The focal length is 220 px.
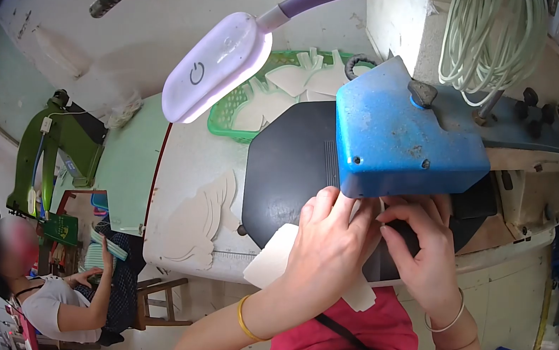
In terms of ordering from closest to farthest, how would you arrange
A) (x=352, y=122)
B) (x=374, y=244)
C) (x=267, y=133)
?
(x=352, y=122) < (x=374, y=244) < (x=267, y=133)

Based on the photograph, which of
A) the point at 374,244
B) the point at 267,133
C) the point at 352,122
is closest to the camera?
the point at 352,122

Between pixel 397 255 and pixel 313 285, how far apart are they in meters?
0.08

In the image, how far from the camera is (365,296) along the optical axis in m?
0.19

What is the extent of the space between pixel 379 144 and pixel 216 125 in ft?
1.27

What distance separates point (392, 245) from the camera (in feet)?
0.58

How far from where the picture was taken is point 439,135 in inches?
4.56

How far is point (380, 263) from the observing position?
0.645ft

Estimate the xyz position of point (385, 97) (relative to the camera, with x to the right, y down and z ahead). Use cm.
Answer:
(7.5, -5.5, 13.6)

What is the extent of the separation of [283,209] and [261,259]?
0.197 ft

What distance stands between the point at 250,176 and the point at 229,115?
28.3 cm

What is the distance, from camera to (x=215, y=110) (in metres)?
0.45

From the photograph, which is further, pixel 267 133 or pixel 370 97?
pixel 267 133

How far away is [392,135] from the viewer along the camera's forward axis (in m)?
0.12

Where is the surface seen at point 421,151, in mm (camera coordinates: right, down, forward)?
(88, -15, 116)

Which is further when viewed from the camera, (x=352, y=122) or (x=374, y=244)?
(x=374, y=244)

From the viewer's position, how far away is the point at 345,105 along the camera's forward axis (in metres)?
0.14

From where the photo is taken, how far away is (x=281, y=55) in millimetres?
496

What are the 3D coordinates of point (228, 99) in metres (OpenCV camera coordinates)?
(-0.120, -0.177, 0.482)

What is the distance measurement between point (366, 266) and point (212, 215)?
33.4 cm

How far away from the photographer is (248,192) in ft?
0.83

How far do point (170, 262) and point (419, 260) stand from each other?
1.574 feet
